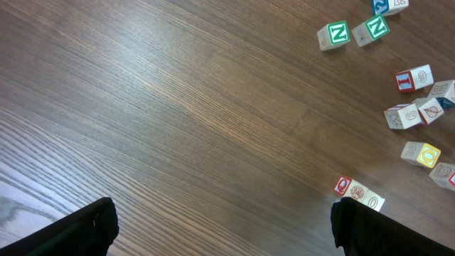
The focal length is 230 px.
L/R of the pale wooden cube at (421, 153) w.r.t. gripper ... right
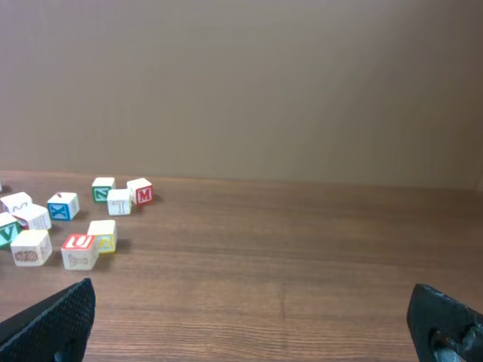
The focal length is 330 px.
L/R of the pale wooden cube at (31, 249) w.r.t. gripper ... left
